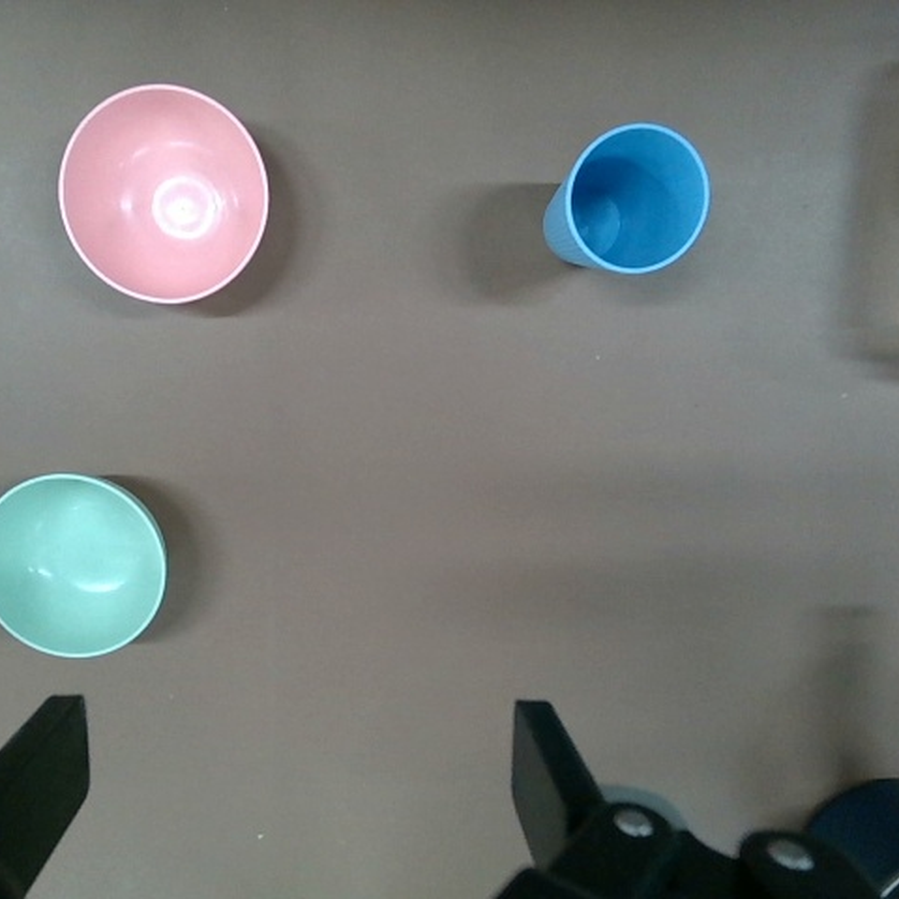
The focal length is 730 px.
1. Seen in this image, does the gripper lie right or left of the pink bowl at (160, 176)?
Right
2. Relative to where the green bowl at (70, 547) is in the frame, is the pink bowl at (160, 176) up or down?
Up
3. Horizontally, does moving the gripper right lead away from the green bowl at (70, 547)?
Yes
